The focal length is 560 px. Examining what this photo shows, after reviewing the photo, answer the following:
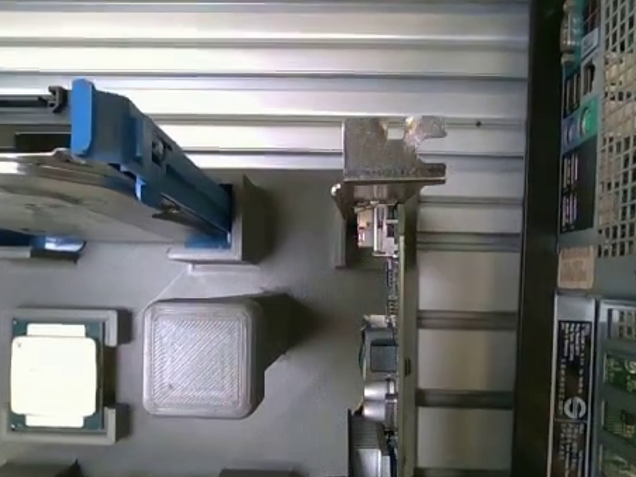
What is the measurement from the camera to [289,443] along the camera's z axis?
26.4 centimetres

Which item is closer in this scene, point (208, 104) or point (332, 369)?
point (332, 369)

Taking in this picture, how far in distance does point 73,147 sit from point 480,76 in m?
0.22

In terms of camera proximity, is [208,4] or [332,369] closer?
[332,369]

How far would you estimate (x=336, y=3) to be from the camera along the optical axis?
11.42 inches

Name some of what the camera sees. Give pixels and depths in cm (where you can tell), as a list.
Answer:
- grey fixture tray (304, 242): 27.4 cm
- gpu (397, 346)

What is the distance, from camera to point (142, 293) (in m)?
0.28

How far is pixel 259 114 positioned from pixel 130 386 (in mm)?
151

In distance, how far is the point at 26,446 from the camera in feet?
0.89

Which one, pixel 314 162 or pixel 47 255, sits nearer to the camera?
pixel 47 255

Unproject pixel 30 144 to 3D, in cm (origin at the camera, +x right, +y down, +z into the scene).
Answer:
(-6.5, -2.1, 12.8)

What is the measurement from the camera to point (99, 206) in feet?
0.56

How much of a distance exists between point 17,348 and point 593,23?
29.4 cm

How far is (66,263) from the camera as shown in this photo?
280 mm

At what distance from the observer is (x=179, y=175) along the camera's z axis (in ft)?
0.57

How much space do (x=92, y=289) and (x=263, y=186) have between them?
10.0 centimetres

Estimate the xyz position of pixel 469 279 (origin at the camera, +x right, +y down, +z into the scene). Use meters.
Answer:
(0.075, 0.020, 0.272)

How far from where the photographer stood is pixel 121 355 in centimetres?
27.3
